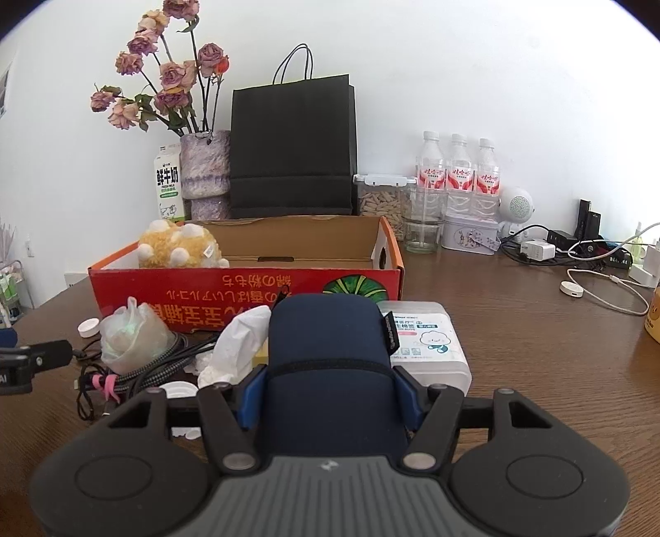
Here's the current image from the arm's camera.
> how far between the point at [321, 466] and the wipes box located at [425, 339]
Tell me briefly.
Best guess: 15.4 cm.
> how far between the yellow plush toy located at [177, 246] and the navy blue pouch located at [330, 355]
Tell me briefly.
Best guess: 23.1 cm.
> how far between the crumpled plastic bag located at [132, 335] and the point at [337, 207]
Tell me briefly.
Best guess: 45.3 cm.
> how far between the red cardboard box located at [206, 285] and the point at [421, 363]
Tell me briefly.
Best guess: 18.3 cm.
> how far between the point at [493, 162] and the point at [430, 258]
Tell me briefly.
Best guess: 28.8 cm.
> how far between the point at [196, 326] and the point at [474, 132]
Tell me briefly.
Best guess: 64.3 cm.
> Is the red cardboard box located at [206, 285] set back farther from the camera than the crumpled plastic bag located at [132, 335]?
yes
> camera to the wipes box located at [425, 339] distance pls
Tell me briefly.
19.4 cm from the camera.
